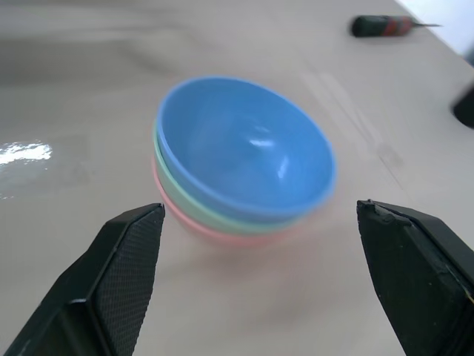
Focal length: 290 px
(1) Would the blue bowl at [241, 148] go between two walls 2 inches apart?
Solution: no
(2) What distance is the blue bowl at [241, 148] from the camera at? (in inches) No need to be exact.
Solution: 11 inches
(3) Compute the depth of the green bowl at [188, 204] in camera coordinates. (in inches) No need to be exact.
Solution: 8 inches
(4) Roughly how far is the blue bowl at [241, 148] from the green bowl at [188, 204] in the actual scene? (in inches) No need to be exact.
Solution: 4 inches
